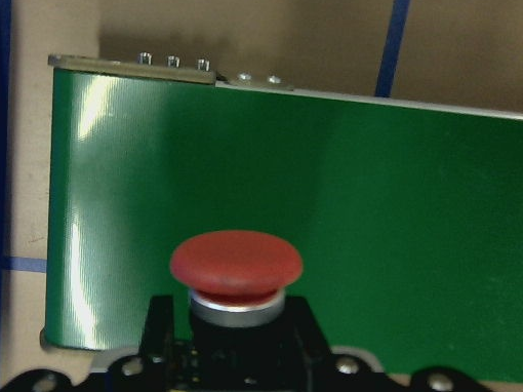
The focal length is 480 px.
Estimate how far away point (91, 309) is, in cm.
25.8
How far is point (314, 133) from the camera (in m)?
0.240
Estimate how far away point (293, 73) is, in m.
0.299
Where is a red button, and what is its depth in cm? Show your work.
Location: (232, 266)
Opposite edges: (170, 266), (302, 266)
Size in the image = 302 - 170 = 132 px
True size ≈ 3.7 cm
Distance from the camera = focal length · true size / size in the image = 480 · 3.7 / 132 = 13.5 cm
